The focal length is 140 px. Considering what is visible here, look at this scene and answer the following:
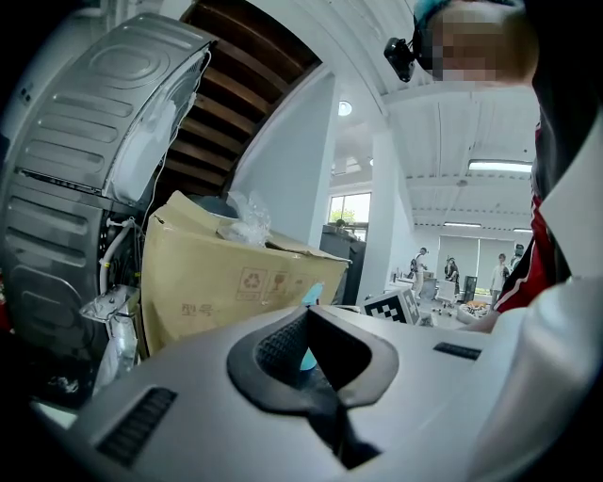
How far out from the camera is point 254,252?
25.4cm

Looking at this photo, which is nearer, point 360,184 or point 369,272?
point 369,272

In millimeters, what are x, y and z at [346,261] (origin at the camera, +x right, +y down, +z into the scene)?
(148, 78, 471)

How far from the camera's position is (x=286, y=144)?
1079 mm

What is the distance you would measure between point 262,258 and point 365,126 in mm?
2259

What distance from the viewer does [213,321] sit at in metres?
0.221

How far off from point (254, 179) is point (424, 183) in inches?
127.45

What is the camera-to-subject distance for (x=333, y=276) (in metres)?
0.439

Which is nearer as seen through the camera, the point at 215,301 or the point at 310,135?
the point at 215,301

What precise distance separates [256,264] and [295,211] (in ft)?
1.976

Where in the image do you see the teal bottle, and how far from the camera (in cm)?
(311, 297), 30.3 cm

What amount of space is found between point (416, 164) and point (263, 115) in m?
2.655

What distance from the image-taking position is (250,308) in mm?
267

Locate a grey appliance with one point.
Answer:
(95,142)

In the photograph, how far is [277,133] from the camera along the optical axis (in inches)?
50.22

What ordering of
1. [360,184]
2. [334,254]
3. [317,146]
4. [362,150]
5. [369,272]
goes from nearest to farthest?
1. [317,146]
2. [334,254]
3. [369,272]
4. [362,150]
5. [360,184]

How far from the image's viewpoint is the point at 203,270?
0.202 meters

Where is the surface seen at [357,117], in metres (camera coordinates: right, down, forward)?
(0.716, -1.595, 1.466)

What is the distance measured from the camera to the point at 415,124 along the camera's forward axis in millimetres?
1288
